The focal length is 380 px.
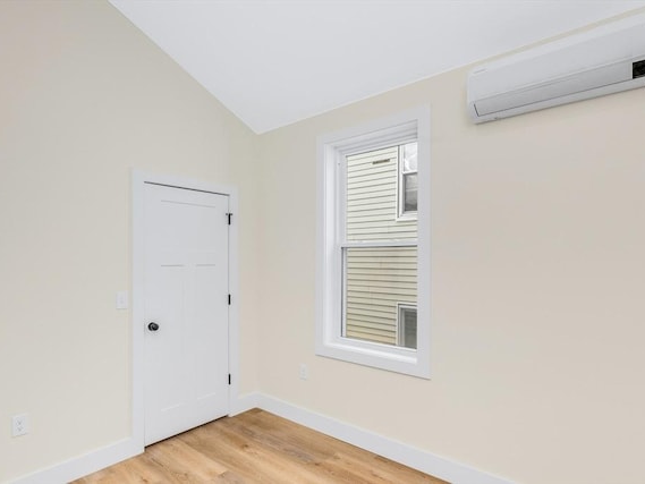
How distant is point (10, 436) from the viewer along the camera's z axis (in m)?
2.29

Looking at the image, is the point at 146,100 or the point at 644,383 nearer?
the point at 644,383

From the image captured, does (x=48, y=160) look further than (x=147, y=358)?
No

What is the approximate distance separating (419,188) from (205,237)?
182 centimetres

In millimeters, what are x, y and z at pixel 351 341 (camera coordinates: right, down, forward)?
(242, 807, 3106)

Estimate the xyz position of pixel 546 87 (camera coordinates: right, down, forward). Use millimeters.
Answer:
(1171, -804, 1969)

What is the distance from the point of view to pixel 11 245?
232cm

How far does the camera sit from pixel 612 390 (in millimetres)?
1865

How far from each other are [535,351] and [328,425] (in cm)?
171

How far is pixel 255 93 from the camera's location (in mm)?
3264

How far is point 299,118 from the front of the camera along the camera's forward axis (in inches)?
132

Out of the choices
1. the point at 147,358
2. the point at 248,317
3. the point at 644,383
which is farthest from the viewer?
the point at 248,317

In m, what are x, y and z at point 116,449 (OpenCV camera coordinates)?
(-1.43, 1.44, 2.70)

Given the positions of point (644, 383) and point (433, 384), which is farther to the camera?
point (433, 384)

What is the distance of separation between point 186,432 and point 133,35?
121 inches

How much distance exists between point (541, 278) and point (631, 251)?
424mm

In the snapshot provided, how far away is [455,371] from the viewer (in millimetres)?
2385

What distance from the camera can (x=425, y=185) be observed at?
99.4 inches

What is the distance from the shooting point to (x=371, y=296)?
306 cm

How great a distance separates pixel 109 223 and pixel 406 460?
2604 millimetres

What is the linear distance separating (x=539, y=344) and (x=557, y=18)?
1.74m

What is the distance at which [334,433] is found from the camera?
3.00 metres

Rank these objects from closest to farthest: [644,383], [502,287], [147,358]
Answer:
[644,383], [502,287], [147,358]
